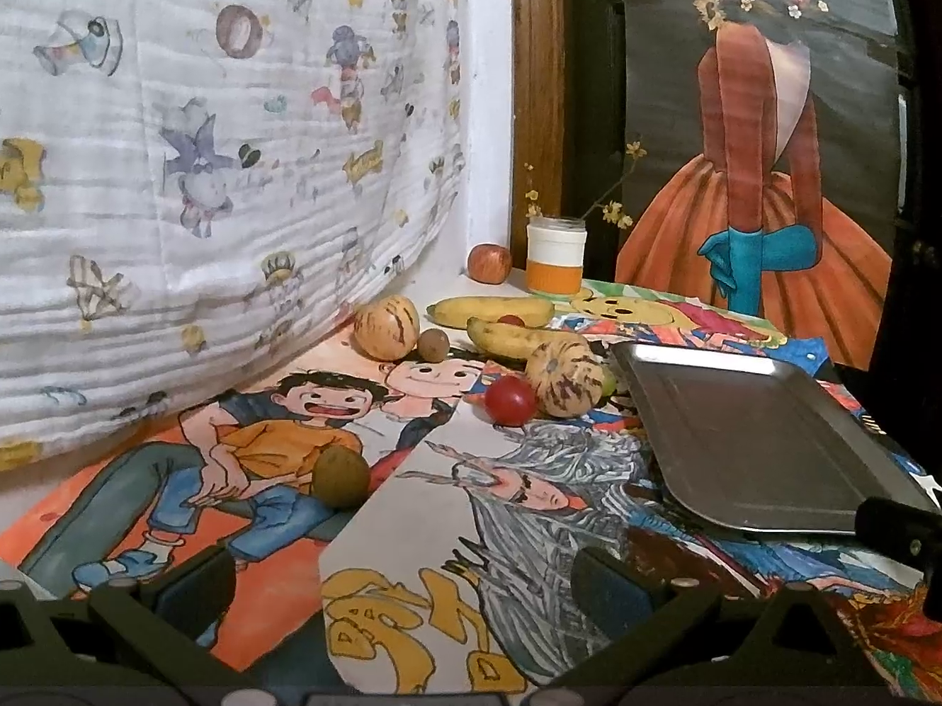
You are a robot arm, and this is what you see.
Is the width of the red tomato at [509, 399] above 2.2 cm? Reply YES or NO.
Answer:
YES.
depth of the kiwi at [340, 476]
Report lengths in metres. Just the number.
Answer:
0.235
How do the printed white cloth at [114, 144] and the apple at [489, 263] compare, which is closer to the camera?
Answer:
printed white cloth
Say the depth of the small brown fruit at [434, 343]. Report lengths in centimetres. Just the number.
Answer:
42.2
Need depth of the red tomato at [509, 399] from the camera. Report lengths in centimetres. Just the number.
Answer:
31.7
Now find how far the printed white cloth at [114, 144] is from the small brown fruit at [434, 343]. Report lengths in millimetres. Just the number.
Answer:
290
